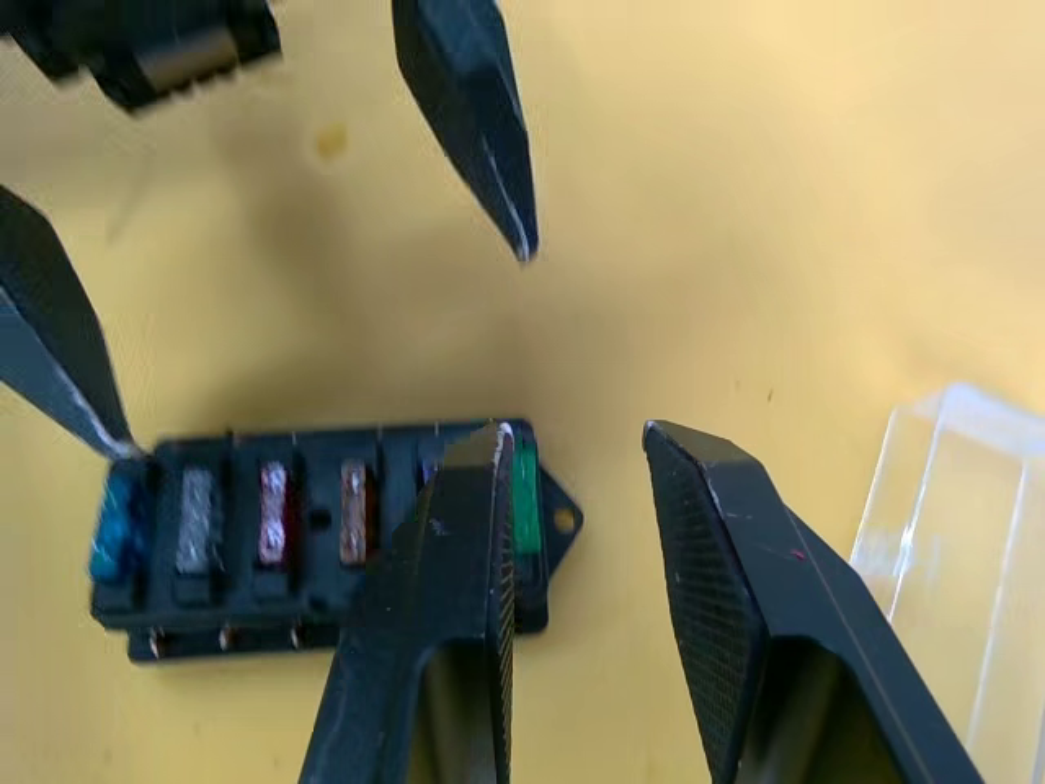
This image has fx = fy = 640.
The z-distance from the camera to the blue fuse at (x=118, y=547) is 13 cm.
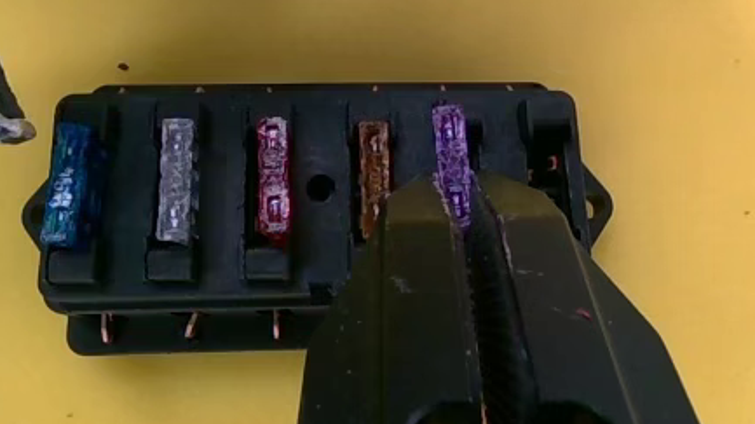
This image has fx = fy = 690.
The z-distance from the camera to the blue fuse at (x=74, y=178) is 11 cm.
